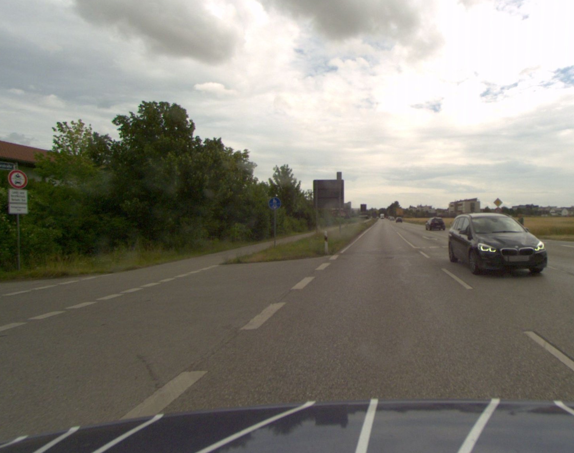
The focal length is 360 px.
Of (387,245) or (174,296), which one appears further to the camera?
(387,245)

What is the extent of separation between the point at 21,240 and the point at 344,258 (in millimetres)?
10786

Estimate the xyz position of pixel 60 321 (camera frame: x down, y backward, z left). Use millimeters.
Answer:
(1665, -7500, 3780)

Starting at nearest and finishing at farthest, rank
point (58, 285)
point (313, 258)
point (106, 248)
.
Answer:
point (58, 285), point (313, 258), point (106, 248)

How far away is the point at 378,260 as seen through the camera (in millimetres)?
13381

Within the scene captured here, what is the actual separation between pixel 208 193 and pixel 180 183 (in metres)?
1.75

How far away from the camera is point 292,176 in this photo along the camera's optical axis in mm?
46261

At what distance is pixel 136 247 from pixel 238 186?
10.9 meters

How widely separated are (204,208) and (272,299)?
52.4 feet

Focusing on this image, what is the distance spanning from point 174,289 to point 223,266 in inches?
151

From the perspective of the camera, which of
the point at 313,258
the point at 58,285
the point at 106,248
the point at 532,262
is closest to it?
the point at 532,262

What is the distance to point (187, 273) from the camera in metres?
12.8

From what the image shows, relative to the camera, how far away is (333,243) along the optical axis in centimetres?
2016

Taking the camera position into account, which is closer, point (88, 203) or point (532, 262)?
point (532, 262)

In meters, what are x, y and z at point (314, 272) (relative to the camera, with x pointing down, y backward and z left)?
(1.46, -11.50, -0.97)

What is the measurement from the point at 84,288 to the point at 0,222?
13.7 ft

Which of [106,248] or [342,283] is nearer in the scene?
[342,283]

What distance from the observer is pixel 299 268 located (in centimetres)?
1252

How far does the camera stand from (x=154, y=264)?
16.1 meters

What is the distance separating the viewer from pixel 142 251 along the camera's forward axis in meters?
19.8

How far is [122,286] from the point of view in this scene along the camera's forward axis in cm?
1115

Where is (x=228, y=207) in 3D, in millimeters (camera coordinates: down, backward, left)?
(-1531, -29859, 4050)

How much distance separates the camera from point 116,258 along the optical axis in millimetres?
16884
